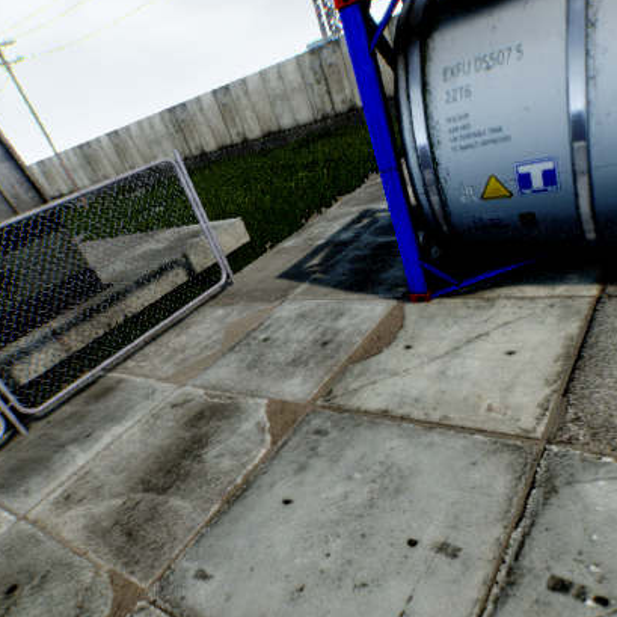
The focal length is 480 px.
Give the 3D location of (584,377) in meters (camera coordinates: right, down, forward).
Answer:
(2.09, 0.53, 3.48)

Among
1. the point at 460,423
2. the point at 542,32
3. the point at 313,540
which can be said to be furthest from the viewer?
the point at 542,32

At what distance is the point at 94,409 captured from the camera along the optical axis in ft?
19.3

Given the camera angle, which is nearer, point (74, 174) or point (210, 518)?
point (210, 518)

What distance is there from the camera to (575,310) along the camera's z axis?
14.1ft

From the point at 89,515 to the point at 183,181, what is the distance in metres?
5.04

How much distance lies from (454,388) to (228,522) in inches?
81.3

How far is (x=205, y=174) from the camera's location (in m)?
23.9

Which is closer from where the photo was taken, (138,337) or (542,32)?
(542,32)

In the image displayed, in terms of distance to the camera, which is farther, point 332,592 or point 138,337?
point 138,337

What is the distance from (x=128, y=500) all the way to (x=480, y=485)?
2.89 meters

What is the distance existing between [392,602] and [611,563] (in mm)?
1142

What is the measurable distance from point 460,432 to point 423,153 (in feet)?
8.71

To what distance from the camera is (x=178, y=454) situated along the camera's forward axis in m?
4.41

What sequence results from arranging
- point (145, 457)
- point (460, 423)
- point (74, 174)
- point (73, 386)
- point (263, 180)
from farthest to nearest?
1. point (74, 174)
2. point (263, 180)
3. point (73, 386)
4. point (145, 457)
5. point (460, 423)

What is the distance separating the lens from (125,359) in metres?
6.97

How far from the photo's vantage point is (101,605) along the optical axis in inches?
124

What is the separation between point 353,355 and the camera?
16.2 feet

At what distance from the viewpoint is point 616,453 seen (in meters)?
2.79

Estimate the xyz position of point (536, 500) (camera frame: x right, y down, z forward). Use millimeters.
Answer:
(1364, 1149, 2699)

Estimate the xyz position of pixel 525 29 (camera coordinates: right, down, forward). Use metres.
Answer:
(1.69, -2.13, 3.84)

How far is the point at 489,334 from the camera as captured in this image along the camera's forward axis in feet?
14.6

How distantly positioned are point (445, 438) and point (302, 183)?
11182 mm
